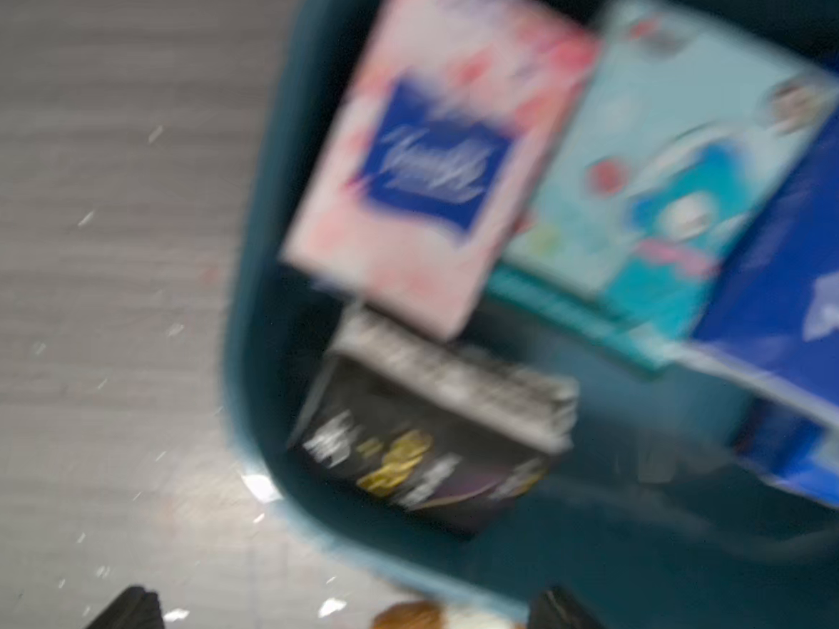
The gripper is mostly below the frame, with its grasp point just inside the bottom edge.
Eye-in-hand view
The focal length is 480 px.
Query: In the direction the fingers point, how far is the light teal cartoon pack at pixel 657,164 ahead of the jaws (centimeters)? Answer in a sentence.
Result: In the pointing direction, the distance still to close between the jaws and the light teal cartoon pack at pixel 657,164 is 5.4 cm.
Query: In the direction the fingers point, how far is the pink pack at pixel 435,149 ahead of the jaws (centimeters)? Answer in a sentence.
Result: In the pointing direction, the distance still to close between the jaws and the pink pack at pixel 435,149 is 6.0 cm.
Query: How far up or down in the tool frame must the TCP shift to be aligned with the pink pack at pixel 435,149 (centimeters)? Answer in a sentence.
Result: The gripper's vertical error to the pink pack at pixel 435,149, expressed in its own frame, is 7.3 cm up.
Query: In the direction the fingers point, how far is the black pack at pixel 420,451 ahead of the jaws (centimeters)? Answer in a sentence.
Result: In the pointing direction, the distance still to close between the jaws and the black pack at pixel 420,451 is 3.8 cm.
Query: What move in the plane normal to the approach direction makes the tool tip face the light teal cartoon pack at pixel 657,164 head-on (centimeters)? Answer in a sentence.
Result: Pointing the fingers straight at the light teal cartoon pack at pixel 657,164 calls for a shift of 6.8 cm to the right and 7.1 cm up.
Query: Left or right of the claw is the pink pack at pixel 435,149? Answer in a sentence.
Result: With the gripper as reference, the pink pack at pixel 435,149 sits to the right.
